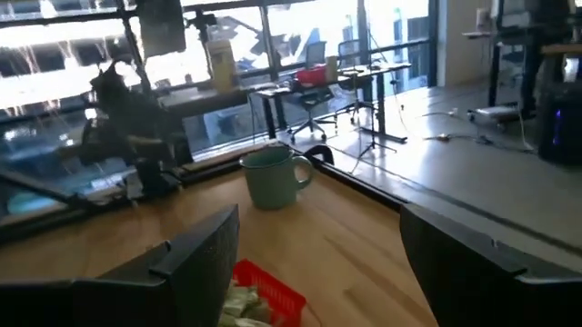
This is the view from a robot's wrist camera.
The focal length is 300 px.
The spot at pixel (x=420, y=230) is how far from the camera? Report lengths in m. I'd say 0.092 metres.
Pick the farther one: the spot at pixel (x=284, y=254) or the spot at pixel (x=525, y=312). That would be the spot at pixel (x=284, y=254).
Estimate depth: the spot at pixel (x=285, y=28). Report lengths in m. About 3.600 metres.
Depth-wise, which is further back, the spot at pixel (x=135, y=102) or the spot at pixel (x=56, y=107)? The spot at pixel (x=56, y=107) is more distant.
what is distance of the spot at pixel (x=357, y=154) to the camera
Report lengths in m. Maybe 3.243 metres.
Tell me how far it is between the spot at pixel (x=357, y=154) and the spot at pixel (x=284, y=254). Report lengths in m. About 2.872 metres apart.
